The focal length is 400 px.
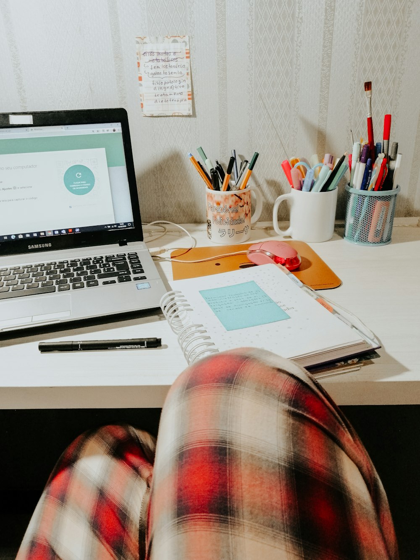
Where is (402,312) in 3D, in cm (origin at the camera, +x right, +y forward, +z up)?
(30, 61, -5)

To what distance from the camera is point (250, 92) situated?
0.89 metres

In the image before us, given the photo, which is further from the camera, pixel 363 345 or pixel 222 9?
pixel 222 9

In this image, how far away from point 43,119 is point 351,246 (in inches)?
26.4

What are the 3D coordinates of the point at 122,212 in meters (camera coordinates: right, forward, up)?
(-0.18, 0.84, 0.14)

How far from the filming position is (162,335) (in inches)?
23.4

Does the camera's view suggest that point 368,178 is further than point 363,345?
Yes

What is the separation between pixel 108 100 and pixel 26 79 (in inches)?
7.1

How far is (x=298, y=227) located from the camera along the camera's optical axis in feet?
2.88

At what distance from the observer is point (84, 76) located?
883mm

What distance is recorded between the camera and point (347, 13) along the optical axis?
817 mm

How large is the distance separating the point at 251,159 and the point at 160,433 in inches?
27.6

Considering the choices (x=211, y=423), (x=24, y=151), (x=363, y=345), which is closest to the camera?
(x=211, y=423)

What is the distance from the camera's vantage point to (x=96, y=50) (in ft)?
2.82

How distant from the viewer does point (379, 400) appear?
0.49m

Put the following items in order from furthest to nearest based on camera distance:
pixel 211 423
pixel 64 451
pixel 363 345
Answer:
pixel 64 451 → pixel 363 345 → pixel 211 423

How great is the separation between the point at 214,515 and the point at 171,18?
35.2 inches

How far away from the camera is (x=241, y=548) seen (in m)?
0.31

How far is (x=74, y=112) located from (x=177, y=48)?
0.27 meters

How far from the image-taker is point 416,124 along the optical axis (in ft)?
2.95

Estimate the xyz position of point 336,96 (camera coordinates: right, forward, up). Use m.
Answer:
(0.28, 0.88, 0.40)

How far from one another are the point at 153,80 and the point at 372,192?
52 cm

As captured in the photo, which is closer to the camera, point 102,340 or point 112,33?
point 102,340
